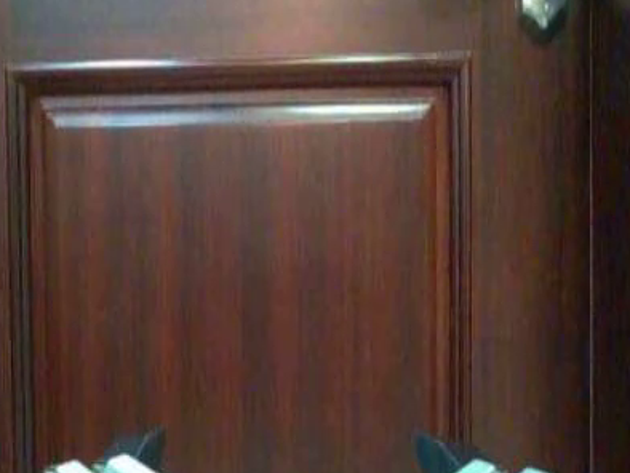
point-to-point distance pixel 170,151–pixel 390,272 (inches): 9.5
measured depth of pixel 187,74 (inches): 20.4
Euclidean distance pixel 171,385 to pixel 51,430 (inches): 5.0
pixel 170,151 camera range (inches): 20.4
